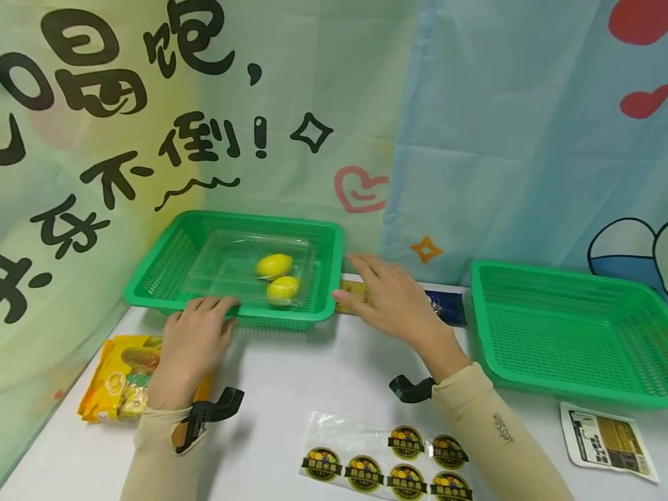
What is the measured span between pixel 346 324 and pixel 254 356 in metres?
0.180

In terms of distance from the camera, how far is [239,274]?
2.289ft

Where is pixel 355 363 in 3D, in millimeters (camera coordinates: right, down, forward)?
(37, 215, 584)

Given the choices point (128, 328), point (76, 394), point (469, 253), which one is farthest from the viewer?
point (469, 253)

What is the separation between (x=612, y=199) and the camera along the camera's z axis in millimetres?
554

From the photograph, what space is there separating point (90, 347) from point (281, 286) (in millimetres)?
323

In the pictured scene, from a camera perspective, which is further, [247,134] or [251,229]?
[251,229]

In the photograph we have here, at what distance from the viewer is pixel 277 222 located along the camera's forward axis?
2.370ft

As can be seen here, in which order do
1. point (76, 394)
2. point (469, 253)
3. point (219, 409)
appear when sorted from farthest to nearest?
point (469, 253) > point (76, 394) > point (219, 409)

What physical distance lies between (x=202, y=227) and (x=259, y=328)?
0.272m

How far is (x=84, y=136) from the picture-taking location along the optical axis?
456 millimetres

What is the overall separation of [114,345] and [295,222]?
1.291 ft

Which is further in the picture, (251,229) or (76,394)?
(251,229)

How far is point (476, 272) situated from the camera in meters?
0.638

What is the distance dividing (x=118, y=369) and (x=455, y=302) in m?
0.583

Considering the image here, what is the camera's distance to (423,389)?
0.442 meters

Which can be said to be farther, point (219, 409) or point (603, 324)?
point (603, 324)

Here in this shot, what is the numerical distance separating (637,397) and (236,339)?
2.228ft

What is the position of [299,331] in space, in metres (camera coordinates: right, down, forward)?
(-0.064, 0.166, 0.634)

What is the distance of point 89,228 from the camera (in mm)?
499

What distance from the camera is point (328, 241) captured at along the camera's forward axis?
27.76 inches

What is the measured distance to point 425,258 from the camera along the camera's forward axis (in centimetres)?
69.6

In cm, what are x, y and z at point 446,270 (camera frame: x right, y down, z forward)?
(23.3, 4.5, 70.8)
